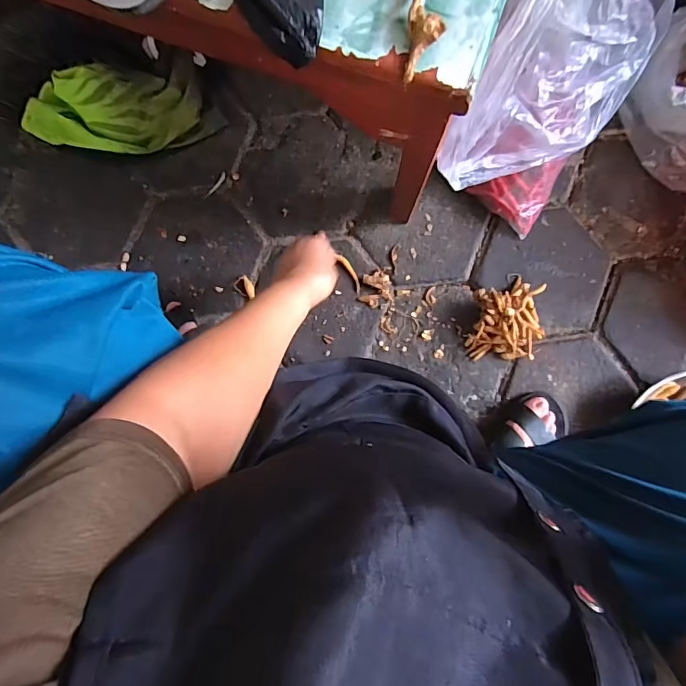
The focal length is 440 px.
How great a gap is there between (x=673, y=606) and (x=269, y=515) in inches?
11.37

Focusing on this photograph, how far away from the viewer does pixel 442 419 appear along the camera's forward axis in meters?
0.413

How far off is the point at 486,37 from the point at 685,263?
0.561 meters

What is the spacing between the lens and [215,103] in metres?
0.673

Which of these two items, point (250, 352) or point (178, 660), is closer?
point (178, 660)

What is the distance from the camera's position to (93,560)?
183mm

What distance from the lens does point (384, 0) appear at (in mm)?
345

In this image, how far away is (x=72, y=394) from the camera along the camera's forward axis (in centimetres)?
29.2

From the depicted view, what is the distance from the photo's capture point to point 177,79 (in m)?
0.639

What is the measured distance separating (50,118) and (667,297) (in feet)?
3.165

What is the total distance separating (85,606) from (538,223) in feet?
2.305

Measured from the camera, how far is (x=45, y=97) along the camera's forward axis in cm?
66.3

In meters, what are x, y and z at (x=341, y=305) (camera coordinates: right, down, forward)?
(0.000, -0.057, 0.678)

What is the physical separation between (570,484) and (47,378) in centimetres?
40.0

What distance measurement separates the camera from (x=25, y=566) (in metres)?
0.170

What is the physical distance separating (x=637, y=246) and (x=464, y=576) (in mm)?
690

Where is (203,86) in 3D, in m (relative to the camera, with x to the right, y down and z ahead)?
(-0.207, -0.385, 0.664)

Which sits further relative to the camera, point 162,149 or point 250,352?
point 162,149

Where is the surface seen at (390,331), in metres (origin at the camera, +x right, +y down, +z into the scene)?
(0.073, -0.019, 0.681)

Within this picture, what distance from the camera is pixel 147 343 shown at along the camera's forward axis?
35.1 centimetres

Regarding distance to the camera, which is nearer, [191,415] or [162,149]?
[191,415]

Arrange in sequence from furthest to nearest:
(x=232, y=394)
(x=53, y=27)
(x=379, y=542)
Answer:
(x=53, y=27) → (x=232, y=394) → (x=379, y=542)

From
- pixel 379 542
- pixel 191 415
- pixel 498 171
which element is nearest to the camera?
pixel 379 542
